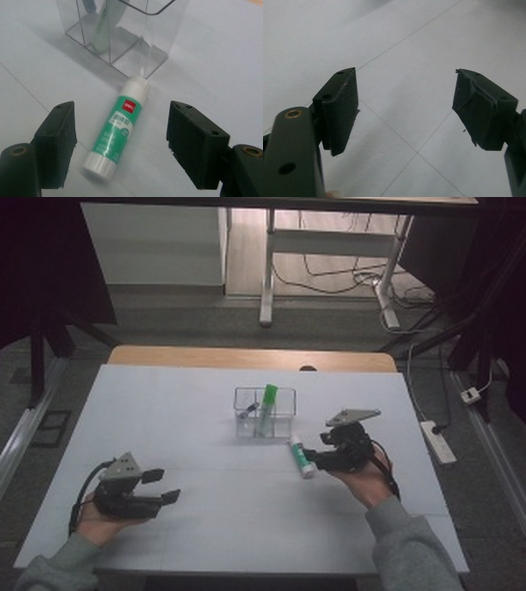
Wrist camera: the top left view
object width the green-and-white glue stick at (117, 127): 22 millimeters
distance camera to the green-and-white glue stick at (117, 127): 158 millimeters
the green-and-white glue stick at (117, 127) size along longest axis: 97 millimeters
